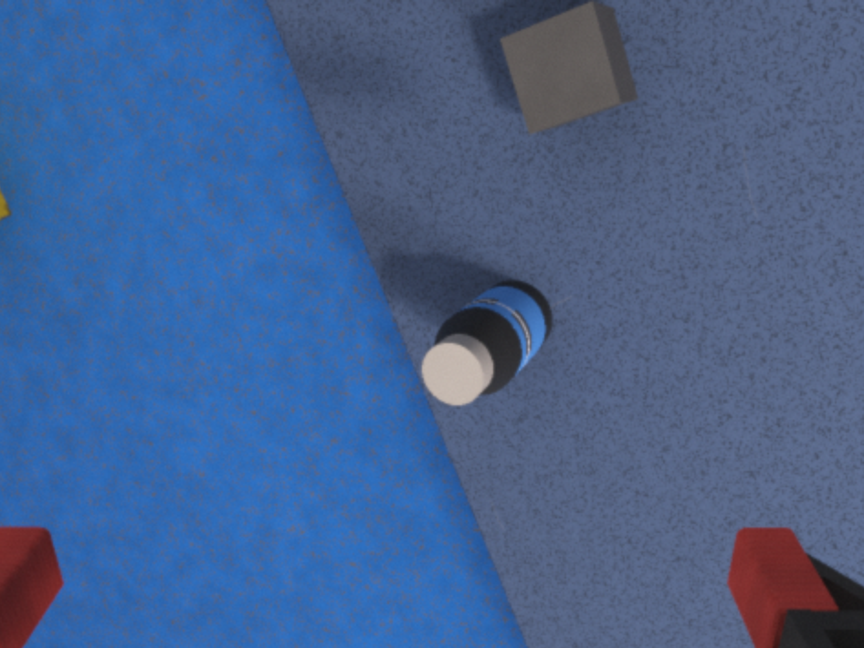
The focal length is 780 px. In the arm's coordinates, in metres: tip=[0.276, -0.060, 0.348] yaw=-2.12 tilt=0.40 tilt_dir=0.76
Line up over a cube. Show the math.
Cube: at (568, 66)
Going straight down, the gripper lands at: (664, 224)
Offset right in the image: about -0.042 m
Offset up in the image: about 0.074 m
Image right, in the arm's axes = (cos(yaw), sin(yaw)) = (cos(-2.12), sin(-2.12)) = (-0.522, -0.853)
Image up, in the arm's axes = (-sin(yaw), cos(yaw)) = (0.853, -0.522)
Move = offset right * image right + offset up * image up = -0.042 * (-0.522, -0.853) + 0.074 * (0.853, -0.522) = (0.085, -0.003) m
Goal = tip + move = (0.276, -0.060) + (0.085, -0.003) = (0.361, -0.063) m
Length of the move = sqrt(0.085^2 + (-0.003)^2) = 0.085 m
Lined up before the move (within 0.02 m)? 0.085 >= 0.02, so no
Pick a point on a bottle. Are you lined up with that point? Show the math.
Bottle: at (486, 342)
Going straight down, the gripper lands at: (664, 224)
Offset right in the image: about -0.065 m
Offset up in the image: about -0.047 m
Image right, in the arm's axes = (cos(yaw), sin(yaw)) = (cos(-2.12), sin(-2.12)) = (-0.522, -0.853)
Image up, in the arm's axes = (-sin(yaw), cos(yaw)) = (0.853, -0.522)
Move = offset right * image right + offset up * image up = -0.065 * (-0.522, -0.853) + (-0.047) * (0.853, -0.522) = (-0.006, 0.080) m
Goal = tip + move = (0.276, -0.060) + (-0.006, 0.080) = (0.270, 0.020) m
Length of the move = sqrt((-0.006)^2 + 0.080^2) = 0.080 m
Lined up (within 0.02 m)? 0.080 >= 0.02, so no
